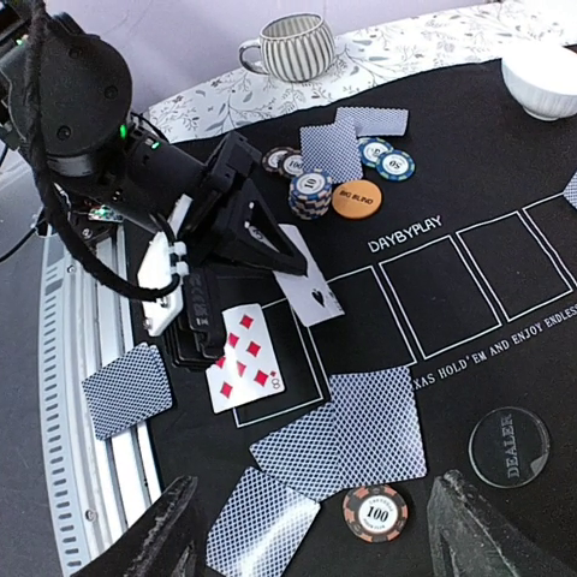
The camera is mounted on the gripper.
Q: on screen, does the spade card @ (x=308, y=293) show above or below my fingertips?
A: Above.
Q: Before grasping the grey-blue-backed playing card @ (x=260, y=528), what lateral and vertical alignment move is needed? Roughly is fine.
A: 2 in left, 7 in down.
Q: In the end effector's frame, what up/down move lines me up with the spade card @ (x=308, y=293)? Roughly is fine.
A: 2 in down.
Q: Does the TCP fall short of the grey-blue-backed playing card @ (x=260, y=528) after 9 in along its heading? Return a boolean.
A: False
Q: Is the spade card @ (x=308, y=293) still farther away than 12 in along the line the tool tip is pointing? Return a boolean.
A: False
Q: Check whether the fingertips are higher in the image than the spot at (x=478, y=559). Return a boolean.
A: True.
